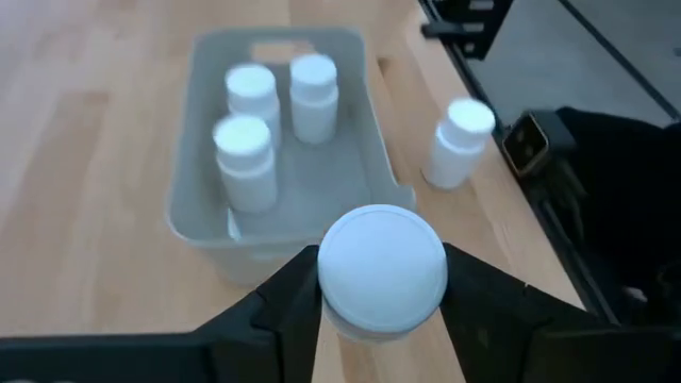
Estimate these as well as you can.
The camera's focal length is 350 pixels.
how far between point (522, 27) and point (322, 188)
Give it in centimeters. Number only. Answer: 222.2
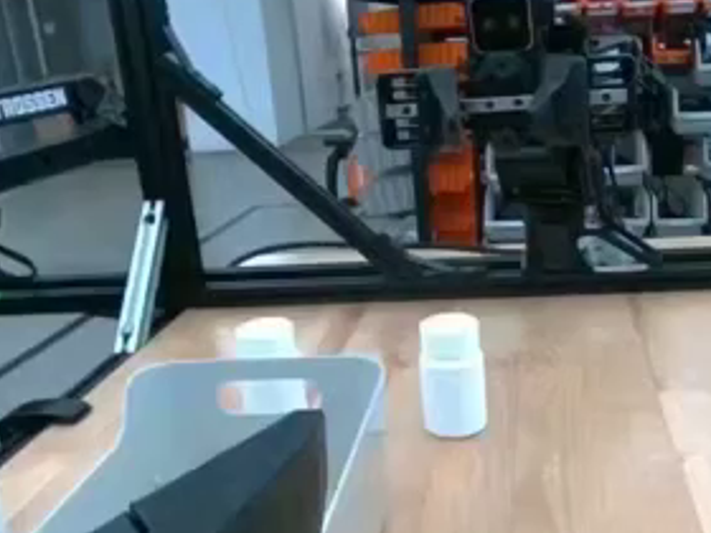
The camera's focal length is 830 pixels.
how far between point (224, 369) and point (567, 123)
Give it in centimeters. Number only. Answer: 28.3
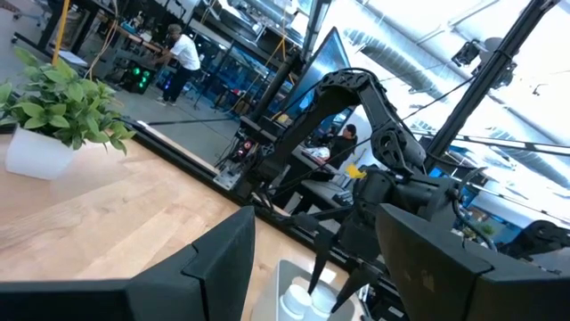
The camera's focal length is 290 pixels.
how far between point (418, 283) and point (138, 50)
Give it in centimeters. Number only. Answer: 461.1
